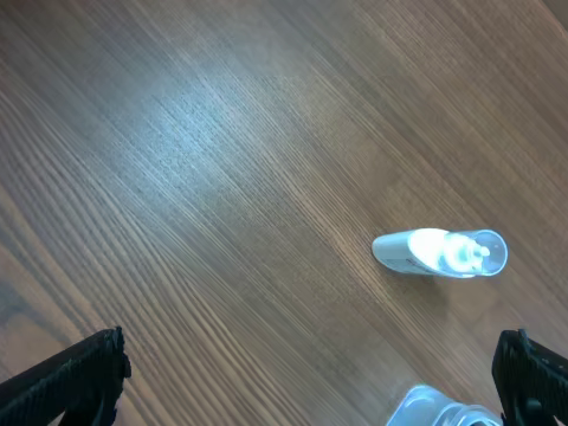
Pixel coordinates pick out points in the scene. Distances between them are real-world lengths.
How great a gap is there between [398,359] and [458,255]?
15.1 cm

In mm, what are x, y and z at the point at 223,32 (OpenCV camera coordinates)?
(-60, -179, 385)

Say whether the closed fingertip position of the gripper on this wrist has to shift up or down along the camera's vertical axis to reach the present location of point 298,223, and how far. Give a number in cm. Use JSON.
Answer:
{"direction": "up", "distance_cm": 2.4}

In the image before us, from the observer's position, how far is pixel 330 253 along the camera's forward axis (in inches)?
14.48

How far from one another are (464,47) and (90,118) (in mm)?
393

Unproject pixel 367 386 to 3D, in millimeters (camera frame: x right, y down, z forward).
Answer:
(79, 163, 355)

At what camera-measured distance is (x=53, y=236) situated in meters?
0.345

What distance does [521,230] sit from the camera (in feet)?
1.287

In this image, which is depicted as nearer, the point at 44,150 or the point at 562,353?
the point at 44,150

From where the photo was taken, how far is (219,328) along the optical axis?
13.73 inches

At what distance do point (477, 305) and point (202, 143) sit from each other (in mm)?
316

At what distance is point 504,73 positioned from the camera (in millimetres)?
414

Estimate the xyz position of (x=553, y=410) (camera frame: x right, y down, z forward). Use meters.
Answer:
(0.052, 0.038, 0.070)

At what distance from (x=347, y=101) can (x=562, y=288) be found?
1.002 feet

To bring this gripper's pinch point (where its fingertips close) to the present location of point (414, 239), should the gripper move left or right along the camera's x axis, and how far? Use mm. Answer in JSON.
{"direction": "right", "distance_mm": 92}

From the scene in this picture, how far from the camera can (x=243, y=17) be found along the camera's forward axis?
390mm

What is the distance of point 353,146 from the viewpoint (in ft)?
1.261

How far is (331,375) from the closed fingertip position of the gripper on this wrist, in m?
0.286

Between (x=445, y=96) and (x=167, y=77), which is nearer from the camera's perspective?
(x=167, y=77)

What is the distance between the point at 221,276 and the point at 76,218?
0.447ft

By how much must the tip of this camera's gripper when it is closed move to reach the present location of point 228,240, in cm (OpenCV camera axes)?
(-5.6, -0.8, 26.4)

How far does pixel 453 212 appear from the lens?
0.387 metres

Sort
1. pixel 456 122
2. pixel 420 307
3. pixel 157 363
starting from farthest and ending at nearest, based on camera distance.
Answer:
pixel 456 122 → pixel 420 307 → pixel 157 363

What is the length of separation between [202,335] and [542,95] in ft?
1.467

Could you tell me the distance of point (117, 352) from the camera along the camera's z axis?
97mm

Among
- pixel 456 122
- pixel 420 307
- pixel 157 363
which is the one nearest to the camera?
pixel 157 363

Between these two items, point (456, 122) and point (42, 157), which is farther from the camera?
point (456, 122)
